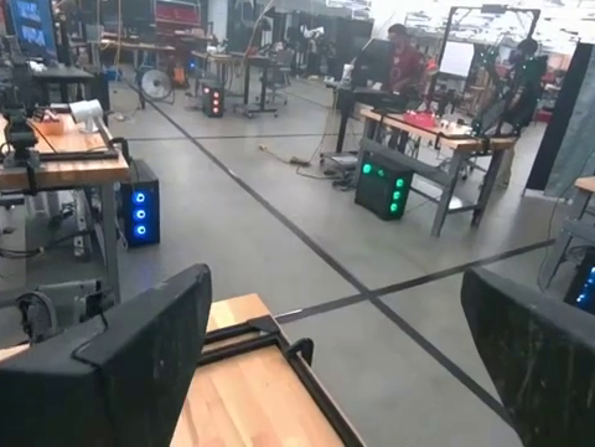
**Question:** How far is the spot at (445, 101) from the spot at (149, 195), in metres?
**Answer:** It comes to 2.76 m.

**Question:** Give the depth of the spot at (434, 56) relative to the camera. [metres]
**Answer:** The spot at (434, 56) sits about 4.01 m away.

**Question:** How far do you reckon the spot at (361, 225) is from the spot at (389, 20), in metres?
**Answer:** Roughly 2.58 m.

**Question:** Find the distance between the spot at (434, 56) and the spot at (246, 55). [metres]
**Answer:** It comes to 2.66 m.

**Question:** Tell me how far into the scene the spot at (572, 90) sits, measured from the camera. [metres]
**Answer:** Close to 4.03 m.

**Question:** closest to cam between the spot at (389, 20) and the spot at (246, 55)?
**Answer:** The spot at (389, 20) sits closer.

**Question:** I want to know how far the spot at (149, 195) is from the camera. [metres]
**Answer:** It's 2.70 m away.

